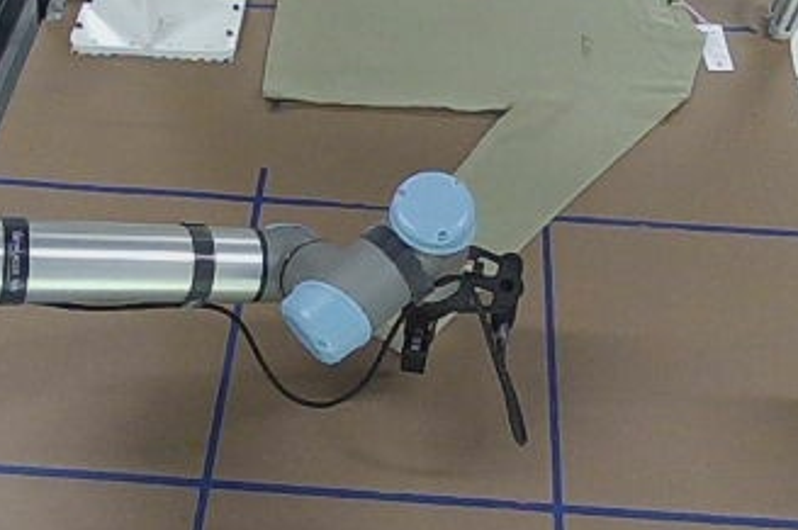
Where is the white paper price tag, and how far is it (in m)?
(716, 52), 1.422 m
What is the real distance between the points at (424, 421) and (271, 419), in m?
0.182
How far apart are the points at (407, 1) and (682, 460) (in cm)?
84.7
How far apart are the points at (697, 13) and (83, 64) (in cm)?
99.3
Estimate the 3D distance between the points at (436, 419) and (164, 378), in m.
0.335
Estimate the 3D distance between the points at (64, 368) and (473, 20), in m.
0.825
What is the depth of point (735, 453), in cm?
104.3
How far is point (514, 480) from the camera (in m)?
1.027
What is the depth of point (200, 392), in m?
1.086
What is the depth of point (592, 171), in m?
1.278
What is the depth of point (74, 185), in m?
1.268
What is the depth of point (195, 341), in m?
1.124
